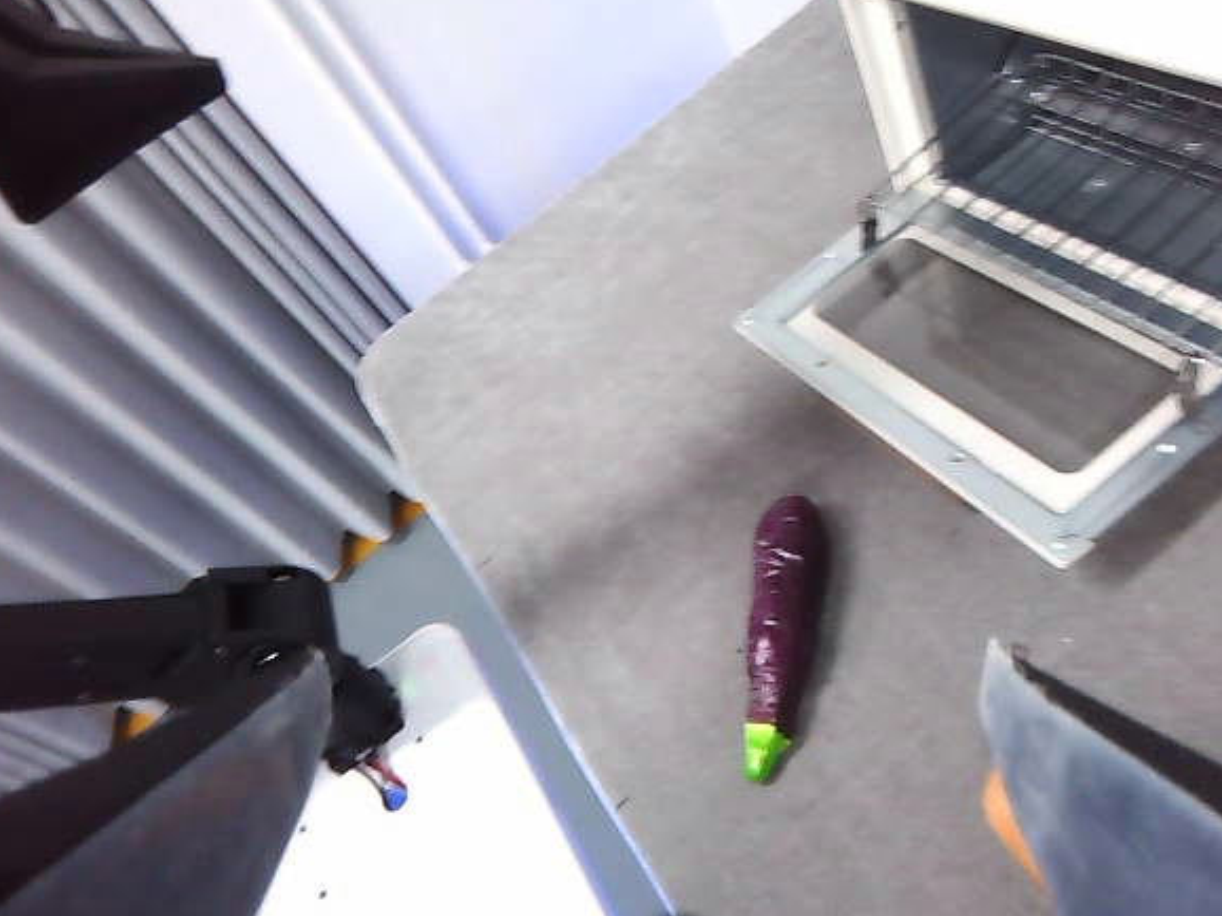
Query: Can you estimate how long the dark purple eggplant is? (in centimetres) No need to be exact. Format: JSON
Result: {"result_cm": 16}
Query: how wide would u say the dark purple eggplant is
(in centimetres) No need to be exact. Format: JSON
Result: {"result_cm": 4}
